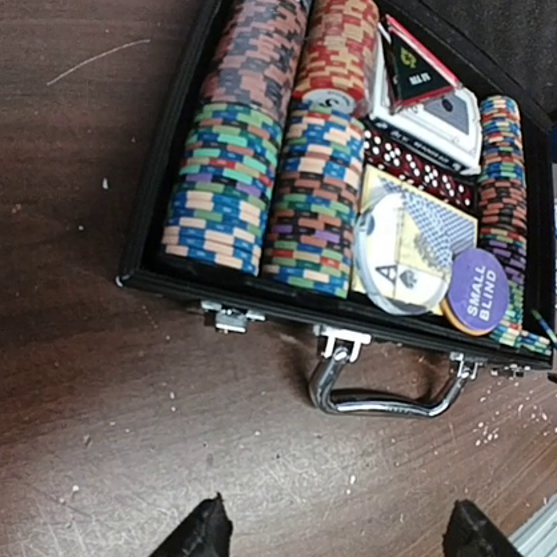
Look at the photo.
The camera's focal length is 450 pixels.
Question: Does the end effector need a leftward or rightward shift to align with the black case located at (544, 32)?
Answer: right

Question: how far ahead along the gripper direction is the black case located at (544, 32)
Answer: approximately 26.5 cm

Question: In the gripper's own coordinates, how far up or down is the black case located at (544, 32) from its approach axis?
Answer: 15.1 cm up

